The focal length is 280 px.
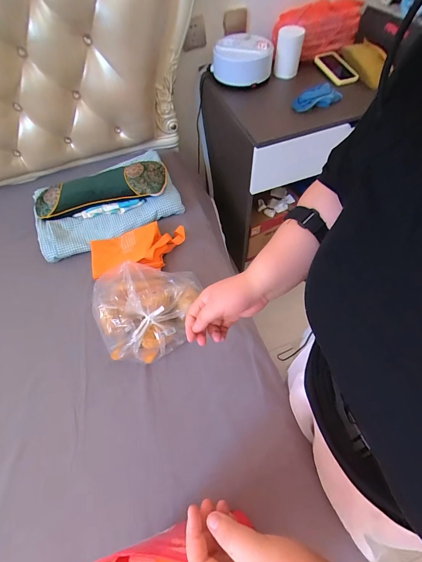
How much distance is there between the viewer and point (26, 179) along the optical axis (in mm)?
1033

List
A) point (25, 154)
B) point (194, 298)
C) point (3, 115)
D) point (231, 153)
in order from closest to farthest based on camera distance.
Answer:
point (194, 298)
point (3, 115)
point (25, 154)
point (231, 153)

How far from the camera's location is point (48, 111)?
86.7cm

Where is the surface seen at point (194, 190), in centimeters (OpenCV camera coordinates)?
(-8.0, -42.9, 133.6)

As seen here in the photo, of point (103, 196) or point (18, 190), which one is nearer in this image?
point (103, 196)

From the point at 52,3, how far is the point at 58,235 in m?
0.560

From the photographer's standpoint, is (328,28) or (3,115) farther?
(328,28)

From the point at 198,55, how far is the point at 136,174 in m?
0.622

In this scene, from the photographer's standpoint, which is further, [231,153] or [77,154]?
[231,153]

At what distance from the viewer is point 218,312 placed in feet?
1.183

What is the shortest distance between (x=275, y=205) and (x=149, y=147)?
0.618 m

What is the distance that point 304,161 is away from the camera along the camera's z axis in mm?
962

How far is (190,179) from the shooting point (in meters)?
1.302

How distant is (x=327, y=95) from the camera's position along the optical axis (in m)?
0.907

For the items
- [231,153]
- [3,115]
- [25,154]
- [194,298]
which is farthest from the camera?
[231,153]

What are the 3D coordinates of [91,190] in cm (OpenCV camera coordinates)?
(-38.1, -28.9, 89.4)

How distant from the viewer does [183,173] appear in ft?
4.132

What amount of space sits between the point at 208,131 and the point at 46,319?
1.060 m

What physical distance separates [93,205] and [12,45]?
0.419 metres

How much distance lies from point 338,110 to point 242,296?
1212 mm

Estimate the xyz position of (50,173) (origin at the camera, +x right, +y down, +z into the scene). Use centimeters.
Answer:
(-59.8, -40.1, 104.7)

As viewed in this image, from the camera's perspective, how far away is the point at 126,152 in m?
1.098

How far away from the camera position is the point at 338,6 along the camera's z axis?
1.013 m
